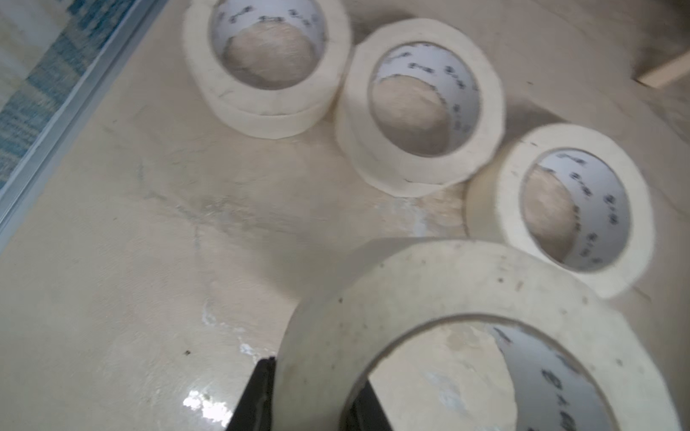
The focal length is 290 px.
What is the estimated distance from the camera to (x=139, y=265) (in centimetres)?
18.3

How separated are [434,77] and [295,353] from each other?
23.1cm

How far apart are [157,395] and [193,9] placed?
0.244m

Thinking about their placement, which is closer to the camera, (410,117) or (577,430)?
(577,430)

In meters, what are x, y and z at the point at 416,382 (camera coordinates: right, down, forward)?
(0.049, 0.110, 0.211)

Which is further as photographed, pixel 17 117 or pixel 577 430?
pixel 17 117

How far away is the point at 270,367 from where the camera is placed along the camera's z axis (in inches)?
3.41

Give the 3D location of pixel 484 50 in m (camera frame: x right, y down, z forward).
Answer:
(0.119, -0.134, 0.263)

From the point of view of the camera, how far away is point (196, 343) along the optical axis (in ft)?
0.603

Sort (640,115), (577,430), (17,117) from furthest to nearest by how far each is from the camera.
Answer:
(640,115) → (17,117) → (577,430)

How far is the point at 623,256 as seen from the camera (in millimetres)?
216

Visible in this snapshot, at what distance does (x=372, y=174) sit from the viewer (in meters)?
0.209

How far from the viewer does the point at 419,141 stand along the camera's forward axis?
9.36 inches

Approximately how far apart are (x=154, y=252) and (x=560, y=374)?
0.218m

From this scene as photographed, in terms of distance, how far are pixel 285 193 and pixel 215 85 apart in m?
0.082

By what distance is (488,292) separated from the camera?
79 mm

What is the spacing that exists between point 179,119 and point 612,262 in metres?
0.318

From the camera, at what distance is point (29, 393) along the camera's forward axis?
6.31 inches

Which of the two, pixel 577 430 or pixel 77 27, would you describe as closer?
pixel 577 430

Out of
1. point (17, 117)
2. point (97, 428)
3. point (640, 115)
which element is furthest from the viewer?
point (640, 115)

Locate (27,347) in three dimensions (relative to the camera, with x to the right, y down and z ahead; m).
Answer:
(-0.208, 0.081, 0.163)

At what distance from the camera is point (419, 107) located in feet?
0.795

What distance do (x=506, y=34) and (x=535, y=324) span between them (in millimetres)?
275
